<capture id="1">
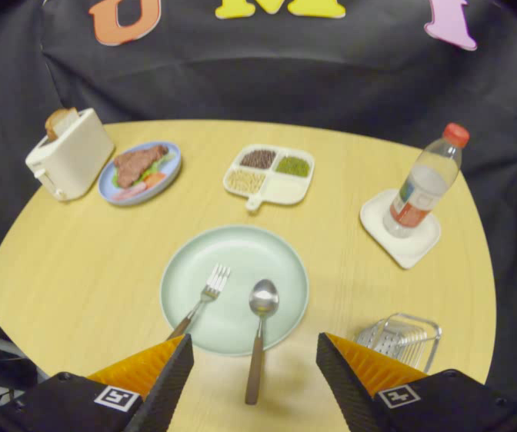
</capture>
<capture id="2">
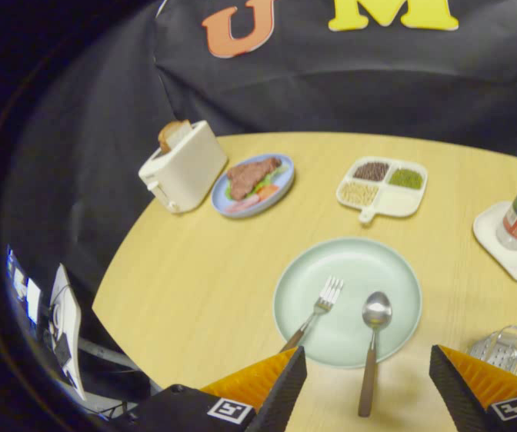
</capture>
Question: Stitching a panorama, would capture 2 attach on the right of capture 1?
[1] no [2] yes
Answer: 1

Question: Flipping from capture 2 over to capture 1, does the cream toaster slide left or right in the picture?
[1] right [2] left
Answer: 2

